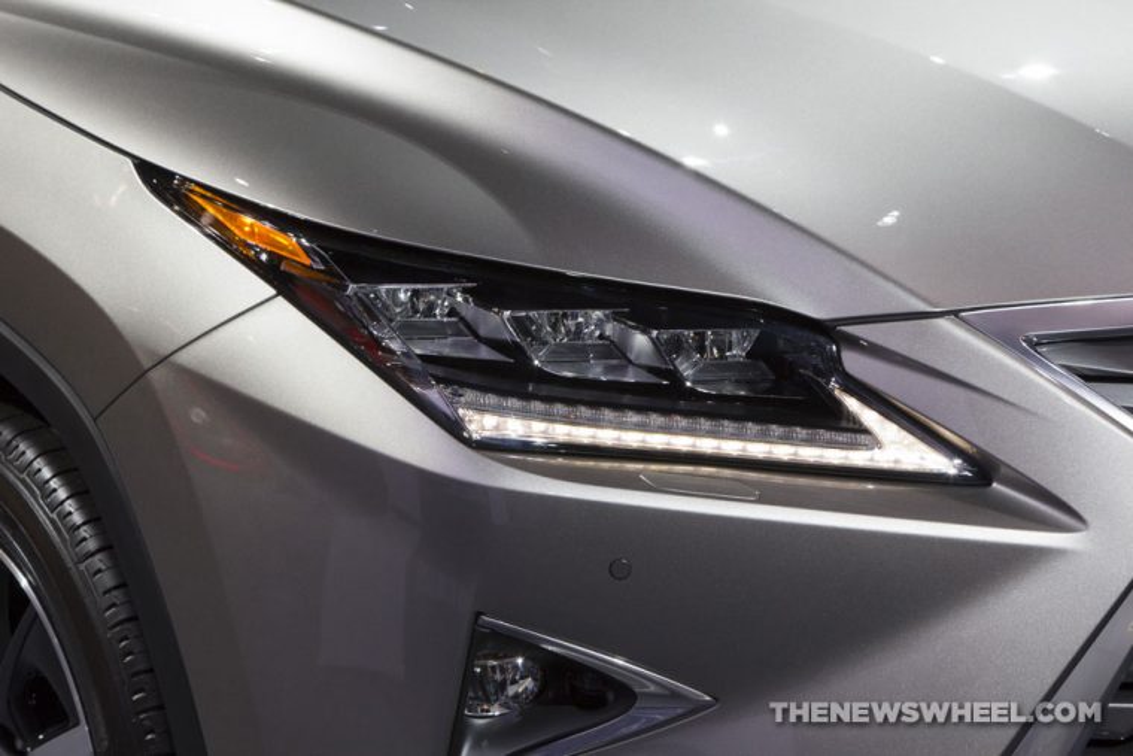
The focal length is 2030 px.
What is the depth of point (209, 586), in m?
1.737
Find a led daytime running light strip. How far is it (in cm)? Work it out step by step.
Location: (725, 446)
Endpoints: (465, 424), (962, 464)
Span in the image = √((962 − 465)² + (464 − 424)²) = 499 px
Real span ≈ 42.0 cm
Depth = focal length × real span ÷ span in the image = 2030 × 42.0 ÷ 499 = 170.9 cm
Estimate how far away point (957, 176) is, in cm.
182.0
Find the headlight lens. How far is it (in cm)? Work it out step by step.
Location: (574, 351)
Endpoints: (145, 178), (974, 470)
Span in the image = √((974 − 145)² + (470 − 178)²) = 879 px
Real span ≈ 74.9 cm
Depth = focal length × real span ÷ span in the image = 2030 × 74.9 ÷ 879 = 173.0 cm
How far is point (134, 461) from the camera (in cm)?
176.4
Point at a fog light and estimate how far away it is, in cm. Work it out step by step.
Location: (501, 685)
Endpoints: (464, 701), (540, 667)
Span in the image = √((540 − 464)² + (701 − 667)²) = 83 px
Real span ≈ 7.1 cm
Depth = focal length × real span ÷ span in the image = 2030 × 7.1 ÷ 83 = 173.7 cm
